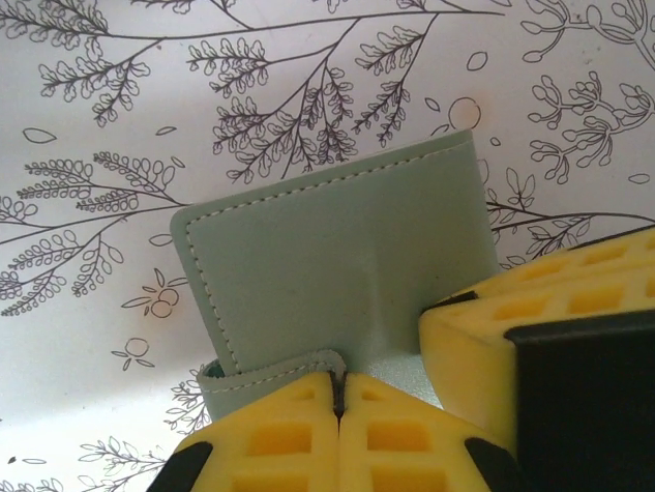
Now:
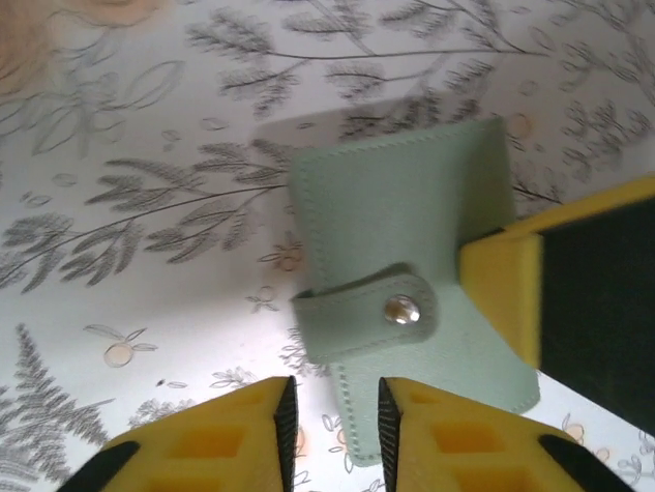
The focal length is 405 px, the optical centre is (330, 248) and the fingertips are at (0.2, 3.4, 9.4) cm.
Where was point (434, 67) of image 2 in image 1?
[340, 41]
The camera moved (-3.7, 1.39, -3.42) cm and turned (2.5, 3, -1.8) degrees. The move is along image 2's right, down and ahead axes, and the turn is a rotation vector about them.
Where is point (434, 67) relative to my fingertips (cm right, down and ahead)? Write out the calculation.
In image 1: (340, 41)
Lens distortion: small
Corrected for the turn = (340, 41) rotated by (-2.5, -3, 1.8) degrees = (325, 63)
Shift in x = 325 - 434 = -109 px
Pixels from centre = 325 - 330 = -5 px
Depth = (focal length * move right - pixels from centre * move ahead) / shift = (405 * (-3.7) - (-5) * (-3.42)) / (-109) = (-1498.5 - 17.1) / (-109) = -1515.6 / (-109) = 13.9 cm
Right of the camera = (x - centre x) * depth / focal length = (434 - 330) * 13.9 / 405 = 3.6 cm
Down from the camera = (y - centre y) * depth / focal length = (67 - 248) * 13.9 / 405 = -6.2 cm
From the fingertips = (right, down, depth) - fingertips = (3.6, -6.2, 13.9) - (0.2, 3.4, 9.4) = (3.4, -9.6, 4.5) cm
Between the fingers? no
